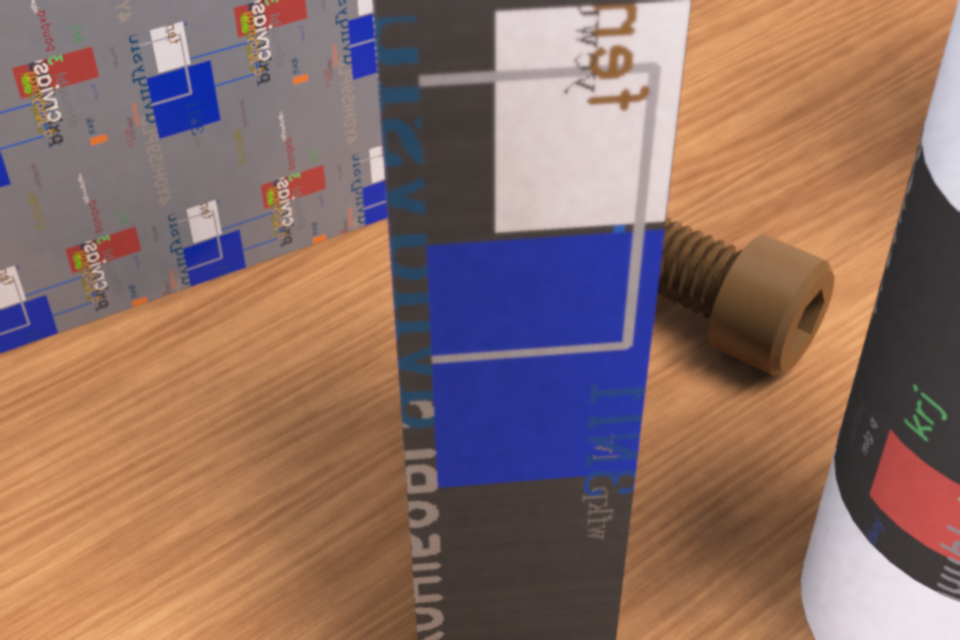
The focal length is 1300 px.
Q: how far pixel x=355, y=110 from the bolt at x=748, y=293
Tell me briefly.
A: I'd say 11.3 cm.
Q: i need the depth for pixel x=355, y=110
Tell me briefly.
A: 34.1 cm or so.
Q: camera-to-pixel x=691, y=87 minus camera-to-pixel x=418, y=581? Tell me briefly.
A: Pixel x=691, y=87 sits 19.6 cm further back.
